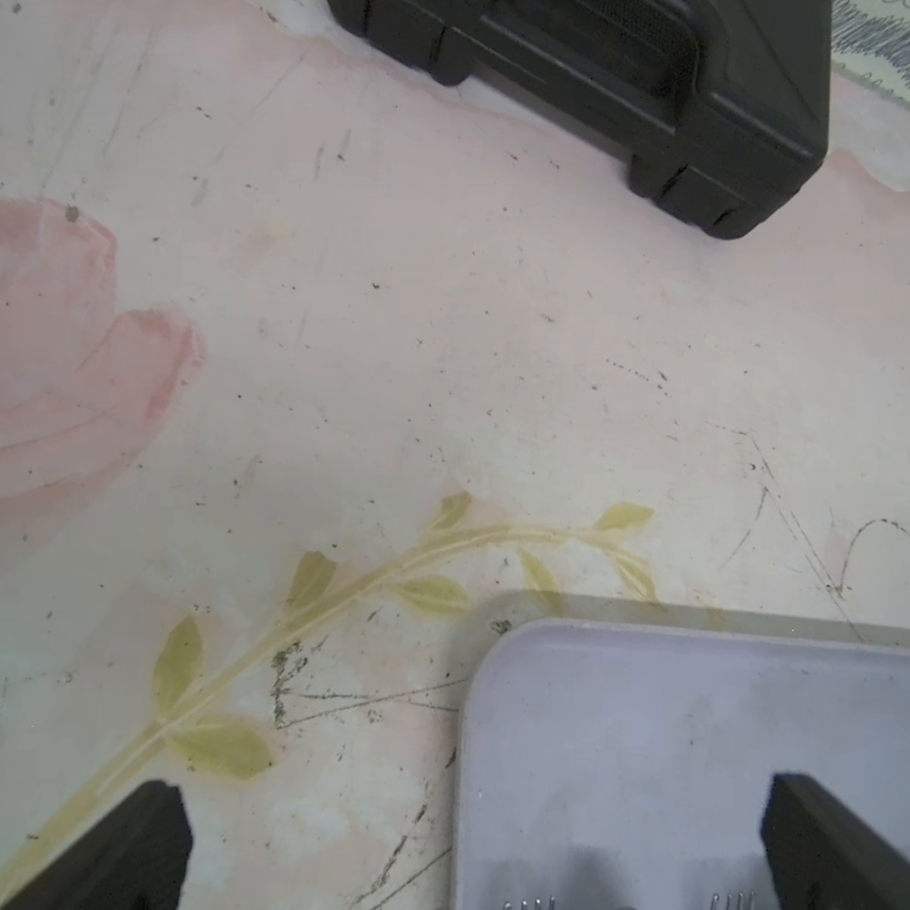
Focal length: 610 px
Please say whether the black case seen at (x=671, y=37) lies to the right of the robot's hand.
Yes
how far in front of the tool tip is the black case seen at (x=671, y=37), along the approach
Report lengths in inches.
Close to 10.5 inches.
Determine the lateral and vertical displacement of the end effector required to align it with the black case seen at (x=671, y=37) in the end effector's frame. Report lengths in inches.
It's 3.4 inches right and 5.0 inches up in the gripper's frame.
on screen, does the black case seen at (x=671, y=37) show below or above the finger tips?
In the photo, the black case seen at (x=671, y=37) is above the finger tips.
